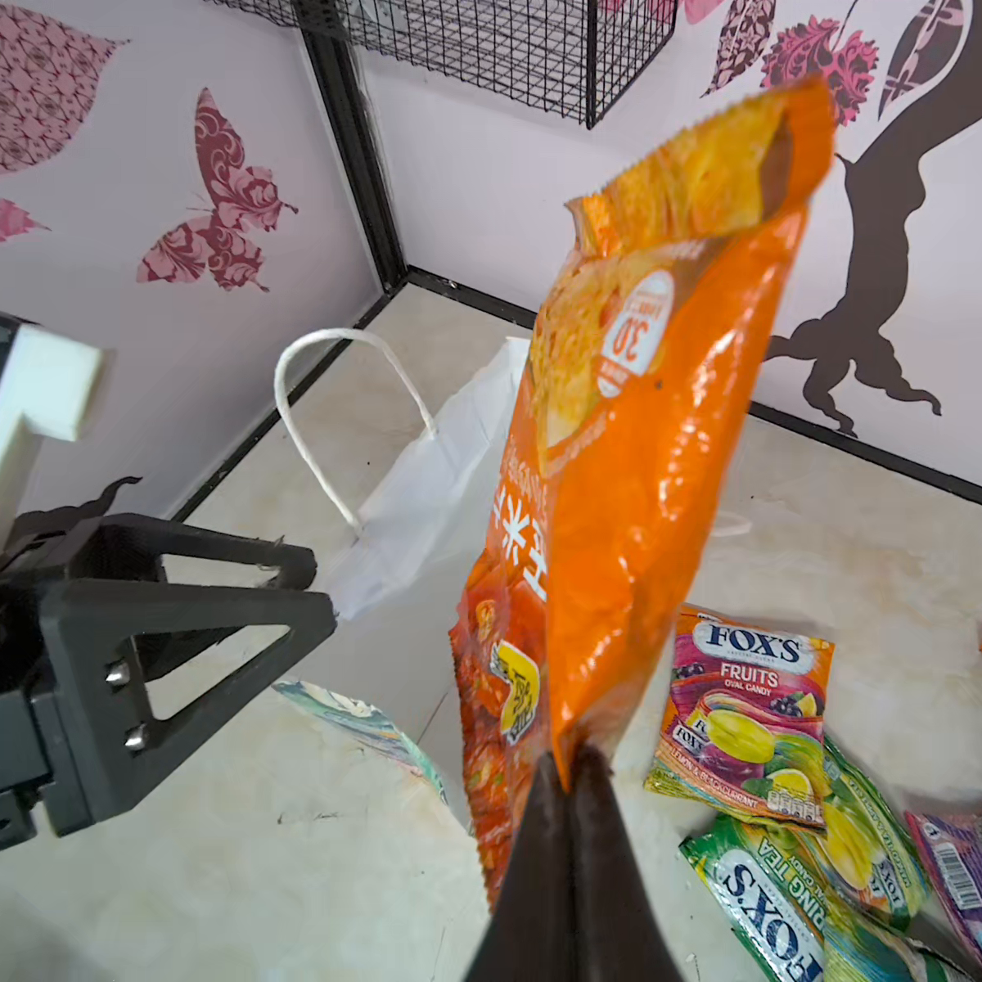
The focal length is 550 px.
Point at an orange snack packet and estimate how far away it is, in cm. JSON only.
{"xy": [659, 308], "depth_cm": 7.8}
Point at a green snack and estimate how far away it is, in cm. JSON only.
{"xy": [807, 935], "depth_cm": 37.4}
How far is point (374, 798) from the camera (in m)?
0.439
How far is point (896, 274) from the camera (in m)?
0.520
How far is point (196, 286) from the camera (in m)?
0.565
